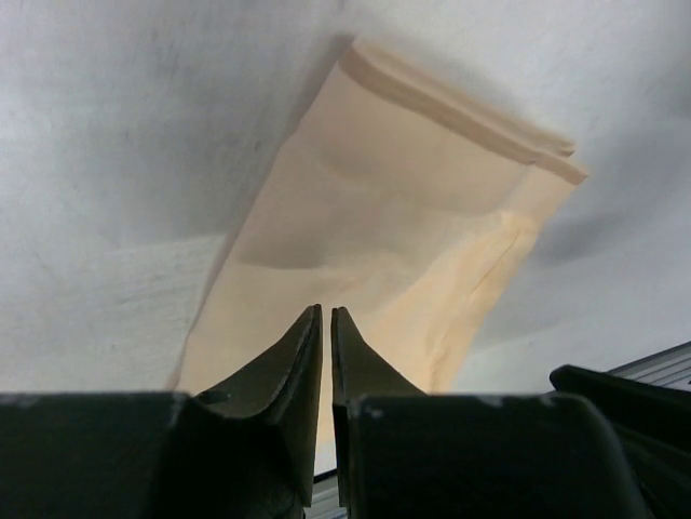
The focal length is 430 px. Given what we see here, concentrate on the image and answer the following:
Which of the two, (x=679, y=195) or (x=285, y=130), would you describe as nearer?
(x=285, y=130)

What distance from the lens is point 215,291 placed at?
0.606 ft

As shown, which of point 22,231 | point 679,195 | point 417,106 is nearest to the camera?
point 22,231

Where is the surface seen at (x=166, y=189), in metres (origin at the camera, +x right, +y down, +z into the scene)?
(-0.063, -0.025, 0.150)

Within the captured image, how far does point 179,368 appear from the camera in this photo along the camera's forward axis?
0.669 feet

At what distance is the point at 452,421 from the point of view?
0.03 metres

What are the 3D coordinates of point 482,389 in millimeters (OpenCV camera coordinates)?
(116, 108, 352)

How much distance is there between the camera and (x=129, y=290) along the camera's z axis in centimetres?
16.8

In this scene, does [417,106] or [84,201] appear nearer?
[84,201]

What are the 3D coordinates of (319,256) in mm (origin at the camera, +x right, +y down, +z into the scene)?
(-11, -2, 196)

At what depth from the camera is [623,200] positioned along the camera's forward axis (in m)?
0.27

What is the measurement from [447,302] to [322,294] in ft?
0.26

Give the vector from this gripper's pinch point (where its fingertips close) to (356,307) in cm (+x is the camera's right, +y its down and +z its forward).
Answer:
(1.2, 0.8, 7.6)

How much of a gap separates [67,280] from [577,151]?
9.63 inches

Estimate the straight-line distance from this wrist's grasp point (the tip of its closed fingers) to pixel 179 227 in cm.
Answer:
6.5

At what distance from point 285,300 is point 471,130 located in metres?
0.12

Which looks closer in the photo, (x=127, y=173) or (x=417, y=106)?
(x=127, y=173)

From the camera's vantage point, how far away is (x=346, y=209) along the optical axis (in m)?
0.19

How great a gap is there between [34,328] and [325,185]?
0.13m

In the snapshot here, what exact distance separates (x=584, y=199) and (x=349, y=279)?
15.2cm

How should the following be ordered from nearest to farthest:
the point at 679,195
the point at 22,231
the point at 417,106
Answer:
the point at 22,231
the point at 417,106
the point at 679,195

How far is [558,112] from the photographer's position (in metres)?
0.20

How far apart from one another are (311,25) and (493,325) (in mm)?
230

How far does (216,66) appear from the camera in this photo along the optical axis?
13.5 cm

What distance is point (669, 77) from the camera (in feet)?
0.71

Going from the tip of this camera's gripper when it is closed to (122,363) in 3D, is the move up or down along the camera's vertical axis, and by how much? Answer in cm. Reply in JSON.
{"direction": "down", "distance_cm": 2.9}

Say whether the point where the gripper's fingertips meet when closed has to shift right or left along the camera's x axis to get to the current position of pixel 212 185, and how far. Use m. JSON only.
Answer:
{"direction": "left", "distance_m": 0.043}
